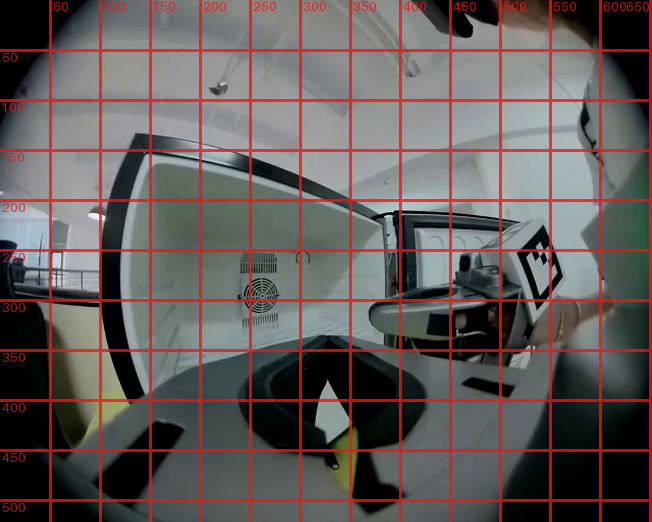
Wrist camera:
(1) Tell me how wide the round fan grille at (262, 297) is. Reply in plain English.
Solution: 8.7 centimeters or so.
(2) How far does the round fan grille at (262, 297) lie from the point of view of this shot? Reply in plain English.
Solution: I'd say 34.5 centimeters.
